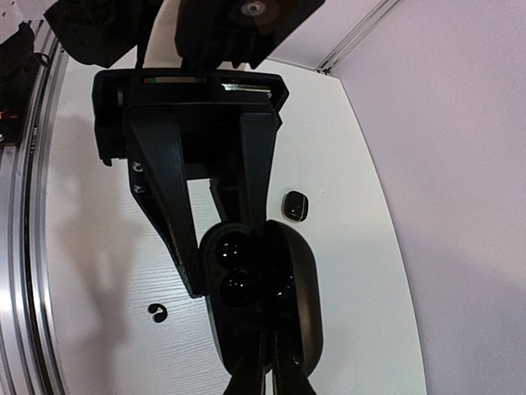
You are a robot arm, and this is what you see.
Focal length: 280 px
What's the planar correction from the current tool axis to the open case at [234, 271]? left by 0.012 metres, then up by 0.021 metres
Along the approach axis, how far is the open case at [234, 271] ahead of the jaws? 0.016 metres
